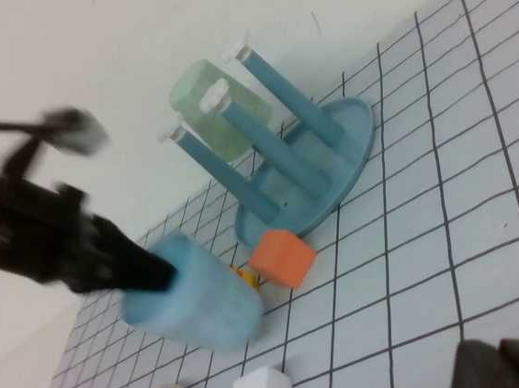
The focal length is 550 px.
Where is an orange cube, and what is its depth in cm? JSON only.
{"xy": [282, 260], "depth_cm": 41.6}
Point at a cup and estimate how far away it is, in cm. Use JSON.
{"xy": [201, 295], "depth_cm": 34.7}
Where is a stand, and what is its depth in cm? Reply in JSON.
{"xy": [343, 151], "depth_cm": 48.3}
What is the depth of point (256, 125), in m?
0.436
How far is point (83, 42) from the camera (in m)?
0.570
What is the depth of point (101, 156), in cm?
67.0
